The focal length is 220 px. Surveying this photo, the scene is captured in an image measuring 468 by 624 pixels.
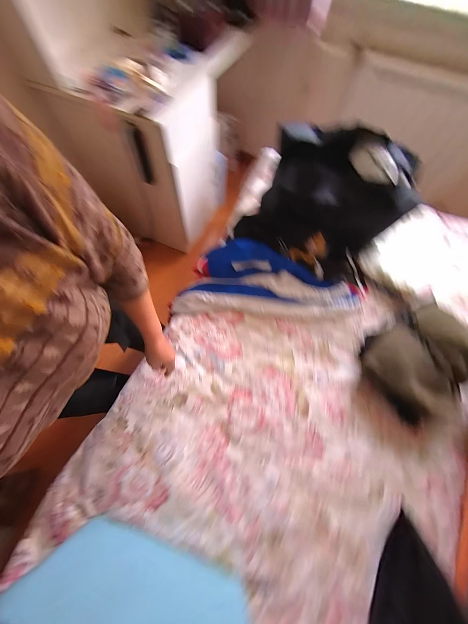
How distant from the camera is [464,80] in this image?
1.04 metres

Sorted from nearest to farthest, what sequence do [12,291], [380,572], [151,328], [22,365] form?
[12,291], [22,365], [151,328], [380,572]

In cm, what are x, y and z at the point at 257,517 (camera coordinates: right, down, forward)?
(6.5, 56.5, 60.7)

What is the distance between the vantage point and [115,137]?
87.7cm

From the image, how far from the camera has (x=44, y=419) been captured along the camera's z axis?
267 mm

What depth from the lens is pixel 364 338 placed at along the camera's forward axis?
816 millimetres

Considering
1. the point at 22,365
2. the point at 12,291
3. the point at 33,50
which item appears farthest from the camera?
the point at 33,50

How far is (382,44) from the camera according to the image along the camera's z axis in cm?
101.3

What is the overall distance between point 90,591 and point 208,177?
4.940 feet

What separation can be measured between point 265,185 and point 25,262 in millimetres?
1114

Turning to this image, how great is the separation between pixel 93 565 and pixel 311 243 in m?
0.98

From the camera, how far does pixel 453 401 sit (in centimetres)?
65.9

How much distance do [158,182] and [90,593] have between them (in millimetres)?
1293

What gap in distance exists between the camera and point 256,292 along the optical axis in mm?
806

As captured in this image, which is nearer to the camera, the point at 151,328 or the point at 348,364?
the point at 151,328

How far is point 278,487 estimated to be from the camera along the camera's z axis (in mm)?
626

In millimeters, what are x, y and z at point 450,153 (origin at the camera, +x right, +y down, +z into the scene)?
(1239, -905, 1262)

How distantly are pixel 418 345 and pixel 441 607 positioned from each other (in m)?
0.61

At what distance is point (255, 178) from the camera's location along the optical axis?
109.9 centimetres

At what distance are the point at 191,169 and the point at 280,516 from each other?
1.33 meters

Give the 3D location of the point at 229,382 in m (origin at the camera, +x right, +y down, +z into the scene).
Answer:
(-0.016, 0.232, 0.724)

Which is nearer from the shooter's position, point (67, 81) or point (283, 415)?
point (283, 415)

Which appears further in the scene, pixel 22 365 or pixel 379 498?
pixel 379 498
